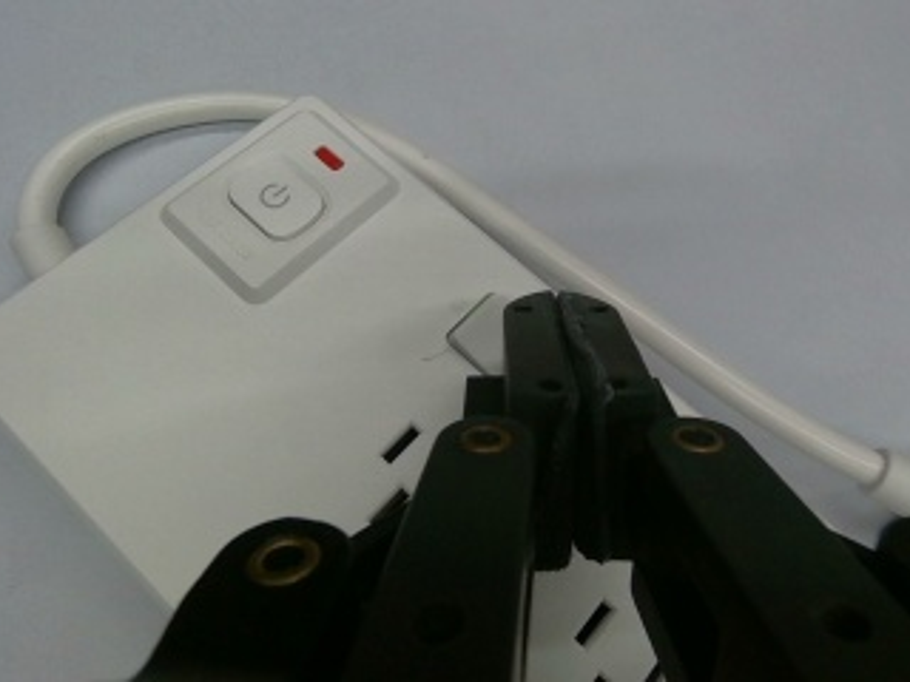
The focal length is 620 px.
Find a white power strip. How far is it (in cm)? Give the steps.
Pixel: (220, 373)
Edge pixels: (70, 493), (461, 219)
Span in the image = sqrt((461 - 70)^2 + (493 - 219)^2) = 477 px
Actual span ≈ 8.3 cm
Depth = focal length * actual span / span in the image = 620 * 8.3 / 477 = 10.8 cm
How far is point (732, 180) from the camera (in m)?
0.168
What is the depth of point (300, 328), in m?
0.114
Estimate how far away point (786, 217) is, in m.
0.166
